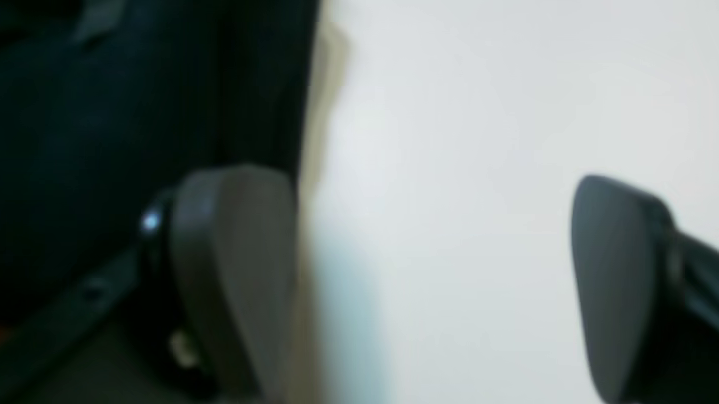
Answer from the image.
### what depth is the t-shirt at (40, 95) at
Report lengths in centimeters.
19.7 cm

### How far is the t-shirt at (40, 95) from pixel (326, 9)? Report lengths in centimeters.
10.8 cm

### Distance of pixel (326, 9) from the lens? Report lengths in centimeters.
23.7 cm

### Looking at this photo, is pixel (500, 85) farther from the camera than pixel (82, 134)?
yep

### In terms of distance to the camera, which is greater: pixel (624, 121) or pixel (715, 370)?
pixel (624, 121)

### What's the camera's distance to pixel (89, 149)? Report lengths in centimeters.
17.8 cm

